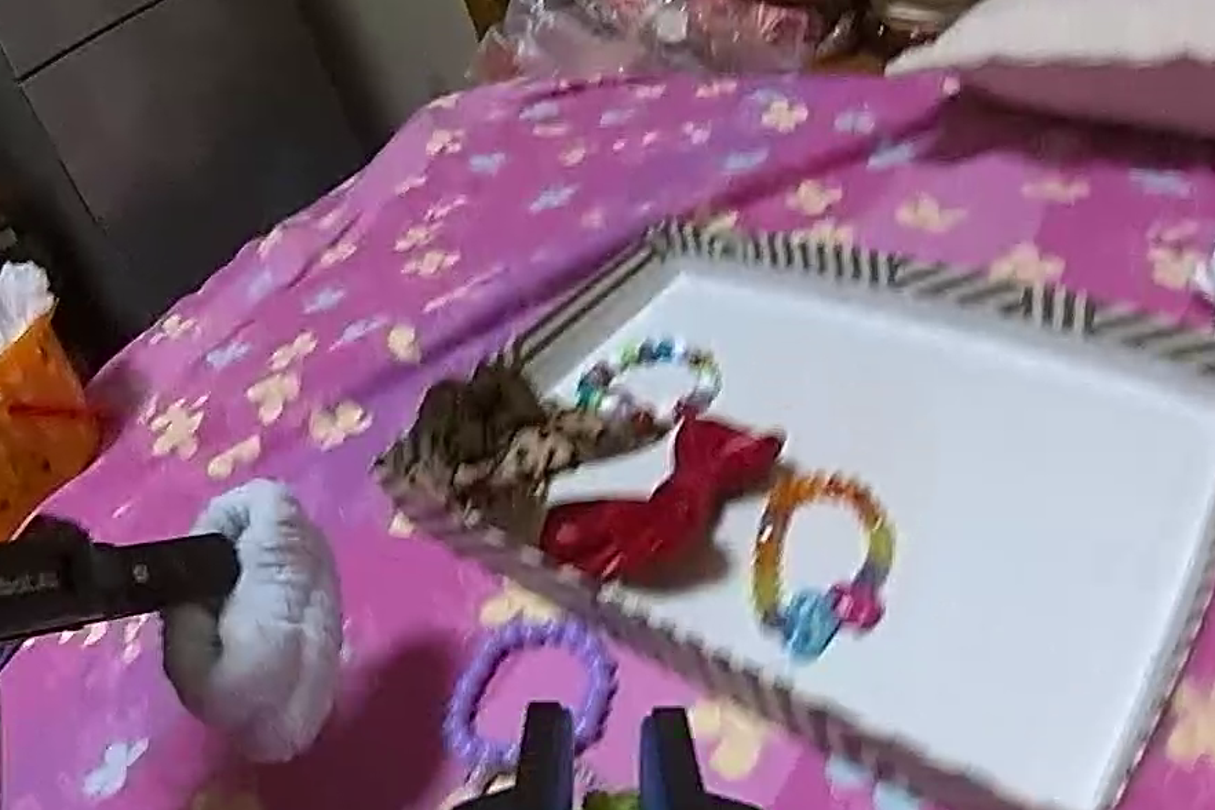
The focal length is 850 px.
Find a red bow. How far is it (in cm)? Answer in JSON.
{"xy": [610, 536], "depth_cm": 32.0}
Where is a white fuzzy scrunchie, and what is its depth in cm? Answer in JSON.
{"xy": [251, 667], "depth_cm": 22.0}
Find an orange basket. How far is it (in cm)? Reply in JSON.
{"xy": [13, 437], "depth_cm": 52.1}
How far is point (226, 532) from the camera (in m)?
0.246
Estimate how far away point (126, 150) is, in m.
1.115
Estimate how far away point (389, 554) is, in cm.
39.0
